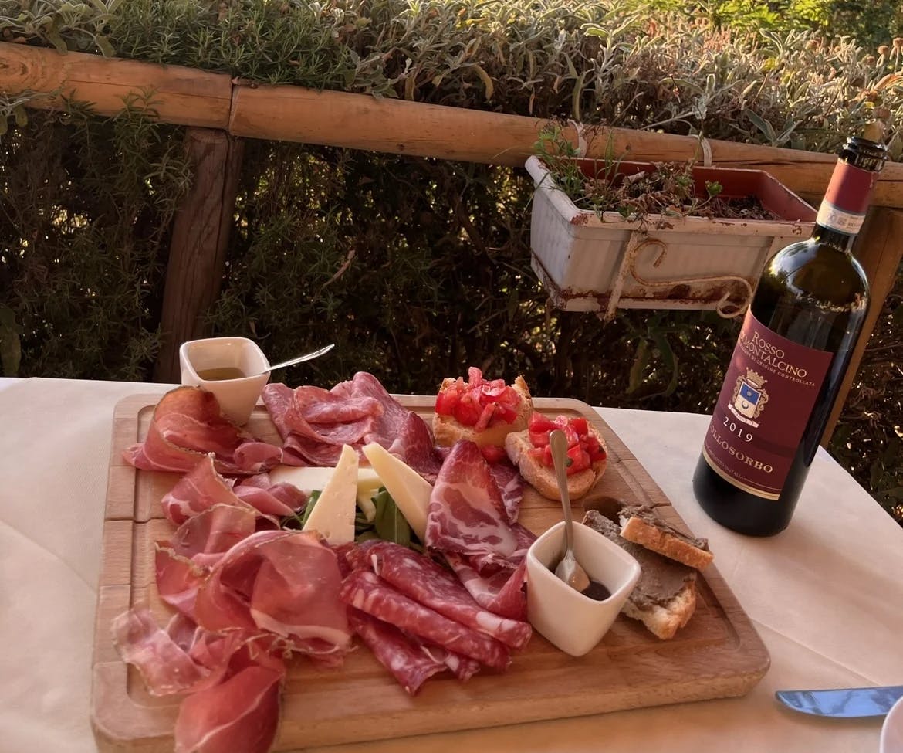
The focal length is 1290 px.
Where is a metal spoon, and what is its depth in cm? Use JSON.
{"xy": [567, 561], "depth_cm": 87.4}
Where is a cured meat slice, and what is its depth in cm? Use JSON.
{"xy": [420, 619], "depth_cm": 83.3}
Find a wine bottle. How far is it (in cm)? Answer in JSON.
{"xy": [790, 361], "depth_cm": 93.4}
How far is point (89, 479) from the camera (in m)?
0.975
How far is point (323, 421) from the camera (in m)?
1.043
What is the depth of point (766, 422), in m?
0.957
